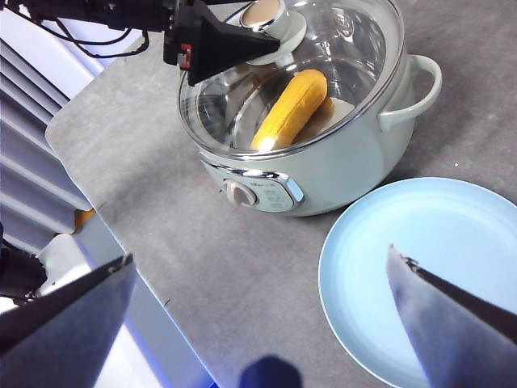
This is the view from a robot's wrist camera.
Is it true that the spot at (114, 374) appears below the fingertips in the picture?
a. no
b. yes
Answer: b
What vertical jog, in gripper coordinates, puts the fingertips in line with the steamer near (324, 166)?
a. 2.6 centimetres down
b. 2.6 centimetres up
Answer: a
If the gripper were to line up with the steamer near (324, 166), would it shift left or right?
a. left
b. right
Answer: b
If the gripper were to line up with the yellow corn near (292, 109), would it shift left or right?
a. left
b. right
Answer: b
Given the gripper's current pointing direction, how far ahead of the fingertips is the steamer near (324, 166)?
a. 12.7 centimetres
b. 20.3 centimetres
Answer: b
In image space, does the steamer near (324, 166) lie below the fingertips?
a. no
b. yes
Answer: a
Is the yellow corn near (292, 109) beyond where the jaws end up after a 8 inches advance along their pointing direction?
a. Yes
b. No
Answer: a
